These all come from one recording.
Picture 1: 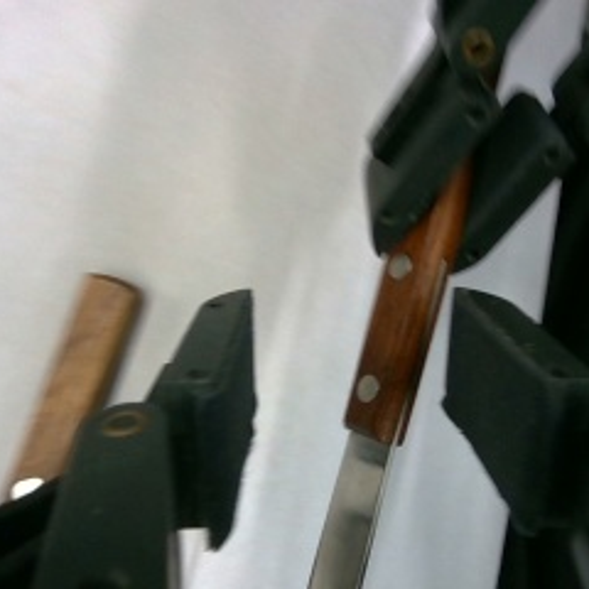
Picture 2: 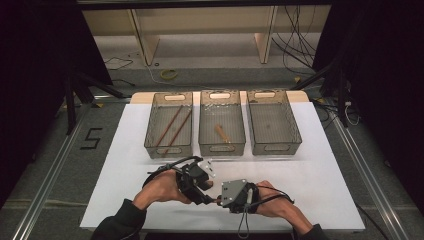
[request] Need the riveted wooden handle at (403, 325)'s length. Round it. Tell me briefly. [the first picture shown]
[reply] 5 centimeters or so.
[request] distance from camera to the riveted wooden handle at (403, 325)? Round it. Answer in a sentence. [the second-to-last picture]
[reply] It's 11 centimeters away.
